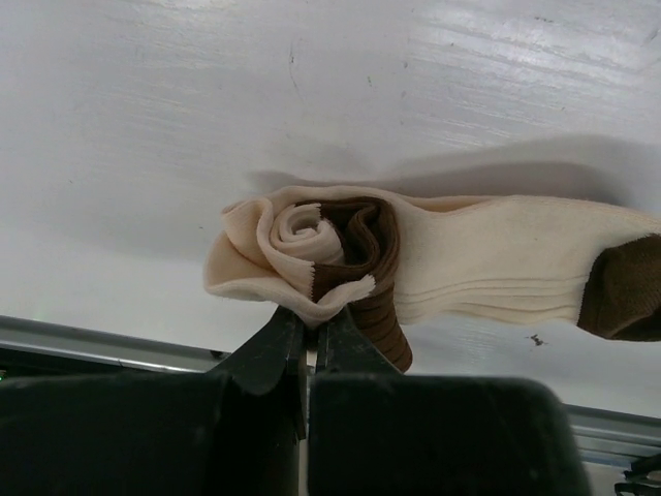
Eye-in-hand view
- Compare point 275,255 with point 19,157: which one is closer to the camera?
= point 275,255
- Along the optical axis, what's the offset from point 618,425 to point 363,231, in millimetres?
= -155
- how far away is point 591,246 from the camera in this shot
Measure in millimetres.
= 142
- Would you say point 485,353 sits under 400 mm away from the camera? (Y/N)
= Y
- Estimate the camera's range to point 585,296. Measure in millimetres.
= 161
